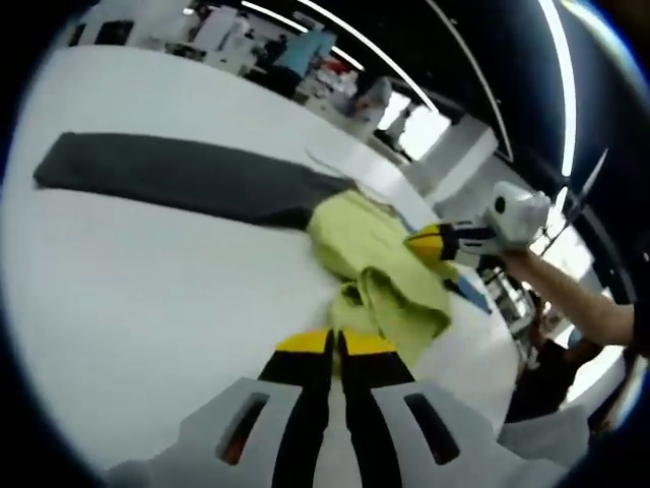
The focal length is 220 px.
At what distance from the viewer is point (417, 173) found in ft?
8.093

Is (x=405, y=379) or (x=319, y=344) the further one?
(x=319, y=344)

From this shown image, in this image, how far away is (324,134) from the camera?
0.625 m

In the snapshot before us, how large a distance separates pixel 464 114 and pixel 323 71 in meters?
3.570

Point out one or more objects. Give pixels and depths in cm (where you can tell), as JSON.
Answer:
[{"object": "yellow garment", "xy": [382, 266]}, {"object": "long dark grey strip", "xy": [173, 175], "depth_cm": 14.5}, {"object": "white table", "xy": [152, 295], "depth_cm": 8.5}]

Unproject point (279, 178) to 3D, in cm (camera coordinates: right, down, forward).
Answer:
(-6.6, -7.4, 25.2)

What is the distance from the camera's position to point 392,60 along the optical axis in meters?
3.553

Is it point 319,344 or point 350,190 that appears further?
point 350,190

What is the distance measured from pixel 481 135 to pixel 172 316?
4678 millimetres

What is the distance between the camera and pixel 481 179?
3800 mm

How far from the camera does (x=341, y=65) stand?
420.3 centimetres

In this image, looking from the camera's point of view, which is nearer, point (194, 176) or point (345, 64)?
point (194, 176)

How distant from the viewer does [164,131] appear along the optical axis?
0.561 ft

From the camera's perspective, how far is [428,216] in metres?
0.754

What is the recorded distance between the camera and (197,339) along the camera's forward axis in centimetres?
8.9

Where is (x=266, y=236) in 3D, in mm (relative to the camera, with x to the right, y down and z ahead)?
(-57, -2, 177)

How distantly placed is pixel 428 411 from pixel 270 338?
10.0 cm

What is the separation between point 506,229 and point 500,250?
0.032 meters
